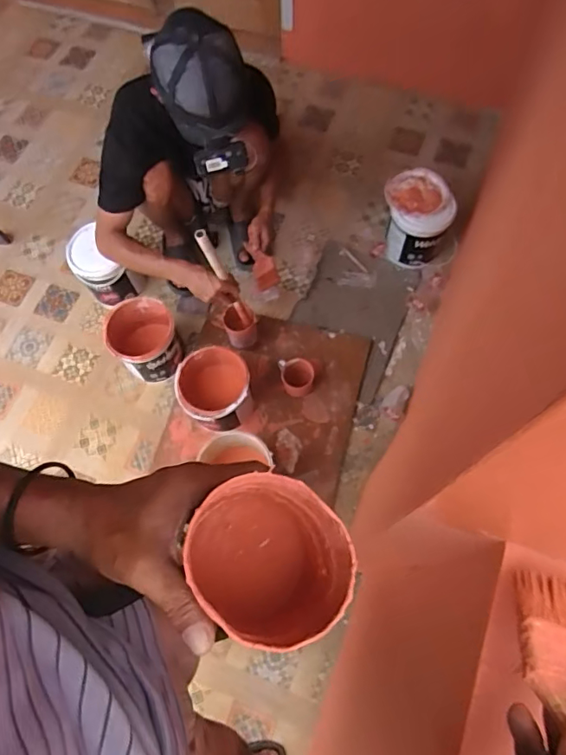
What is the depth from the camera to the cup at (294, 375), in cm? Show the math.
Edges: (297, 357), (297, 397)
Real size across the line of sight ≈ 11.1 cm
Apparent size = 397 - 357 = 40 px
Focal length ≈ 520 px
Depth = focal length · real size / apparent size = 520 · 11.1 / 40 = 144.3 cm
